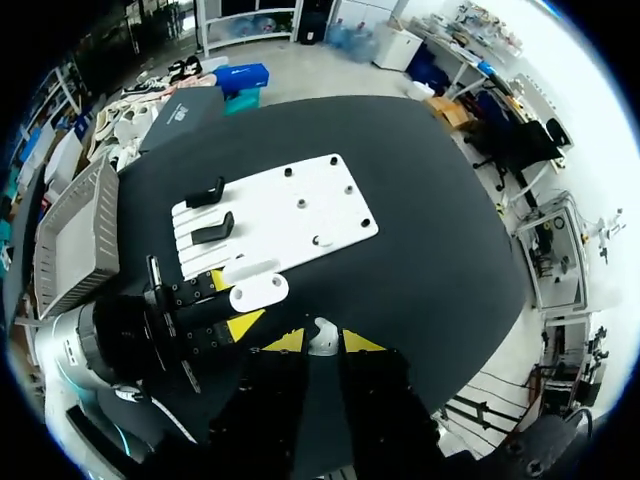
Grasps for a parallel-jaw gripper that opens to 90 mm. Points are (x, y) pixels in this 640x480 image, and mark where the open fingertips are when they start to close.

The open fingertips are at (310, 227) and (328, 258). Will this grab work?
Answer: Yes

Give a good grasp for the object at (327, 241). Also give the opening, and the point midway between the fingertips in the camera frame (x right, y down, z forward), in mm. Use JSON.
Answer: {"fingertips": [[304, 233], [338, 252]], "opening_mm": 53, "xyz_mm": [-4, -12, 292]}

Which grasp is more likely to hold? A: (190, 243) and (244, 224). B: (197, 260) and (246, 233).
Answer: A

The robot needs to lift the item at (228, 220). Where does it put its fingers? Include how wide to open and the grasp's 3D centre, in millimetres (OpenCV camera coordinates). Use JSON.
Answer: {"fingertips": [[212, 222], [221, 248]], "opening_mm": 43, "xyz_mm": [-150, -22, 268]}

